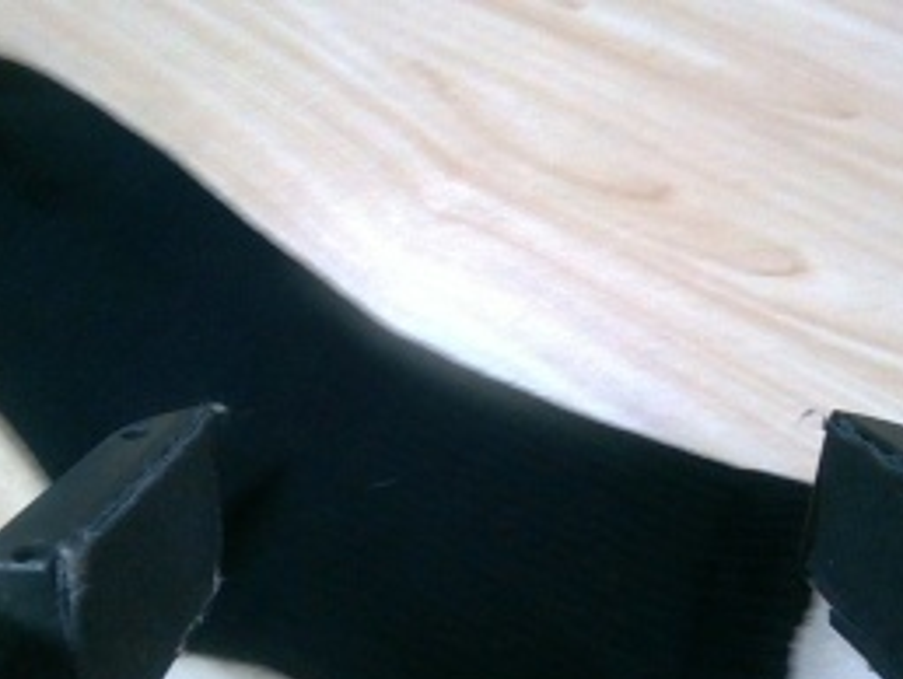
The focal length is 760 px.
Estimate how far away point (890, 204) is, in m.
0.208
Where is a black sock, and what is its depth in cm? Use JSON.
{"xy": [512, 572], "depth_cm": 15.2}
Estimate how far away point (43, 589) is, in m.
0.063
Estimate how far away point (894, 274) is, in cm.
19.6
